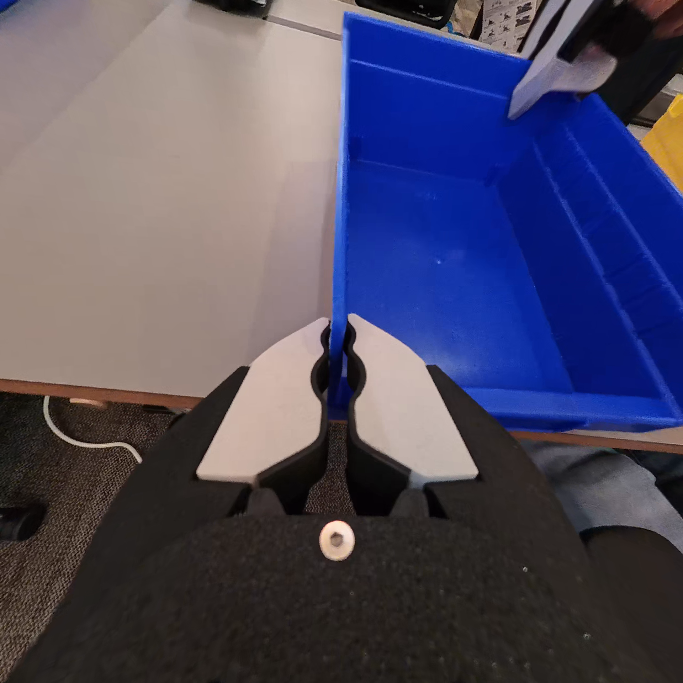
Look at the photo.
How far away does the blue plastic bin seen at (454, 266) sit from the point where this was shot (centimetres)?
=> Approx. 25.7 cm.
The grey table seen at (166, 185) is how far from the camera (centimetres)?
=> Approx. 24.4 cm.
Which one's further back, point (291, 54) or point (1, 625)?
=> Point (1, 625).
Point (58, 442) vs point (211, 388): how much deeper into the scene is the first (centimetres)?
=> Approx. 53.7 cm.
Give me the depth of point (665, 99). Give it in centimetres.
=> Approx. 31.5 cm.
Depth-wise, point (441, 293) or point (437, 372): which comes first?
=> Point (437, 372).
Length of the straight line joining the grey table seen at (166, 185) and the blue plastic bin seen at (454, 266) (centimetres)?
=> Approx. 25.9 cm.
